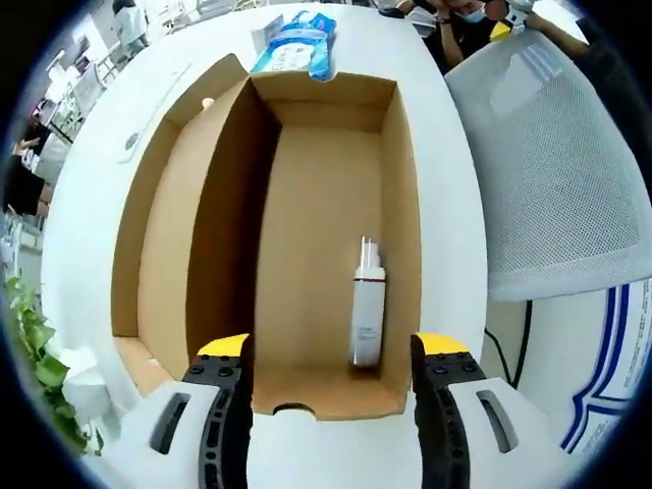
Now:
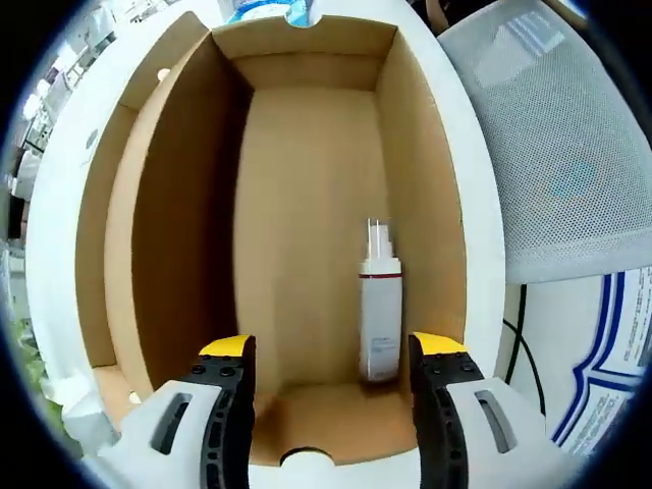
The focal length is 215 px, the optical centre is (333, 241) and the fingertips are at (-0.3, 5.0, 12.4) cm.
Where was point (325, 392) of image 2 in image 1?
[318, 369]
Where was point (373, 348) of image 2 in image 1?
[359, 336]
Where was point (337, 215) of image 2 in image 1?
[340, 232]
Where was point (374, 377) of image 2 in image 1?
[358, 360]
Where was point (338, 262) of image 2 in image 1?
[338, 268]
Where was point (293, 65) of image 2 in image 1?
[314, 109]
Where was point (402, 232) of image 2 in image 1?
[388, 249]
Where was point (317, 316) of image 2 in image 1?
[319, 308]
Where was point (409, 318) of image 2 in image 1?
[389, 315]
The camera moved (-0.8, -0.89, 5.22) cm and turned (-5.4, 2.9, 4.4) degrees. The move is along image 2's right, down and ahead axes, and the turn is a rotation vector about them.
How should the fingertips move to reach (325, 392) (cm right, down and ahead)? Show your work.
Match in image 1: (318, 369)
Lens distortion: too large to triangulate
Depth by eye ~ 13.9 cm
Right of the camera ~ -0.6 cm
Down from the camera ~ 11.9 cm
Offset = (right, down, depth) - fingertips = (-0.6, 11.9, 13.9) - (-0.3, 5.0, 12.4) = (-0.3, 6.9, 1.5) cm
Between the fingers? no
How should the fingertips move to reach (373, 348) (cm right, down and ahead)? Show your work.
Match in image 1: (359, 336)
Lens distortion: too large to triangulate
Depth by eye ~ 13.4 cm
Right of the camera ~ 2.8 cm
Down from the camera ~ 7.4 cm
Offset = (right, down, depth) - fingertips = (2.8, 7.4, 13.4) - (-0.3, 5.0, 12.4) = (3.1, 2.4, 1.0) cm
Between the fingers? no
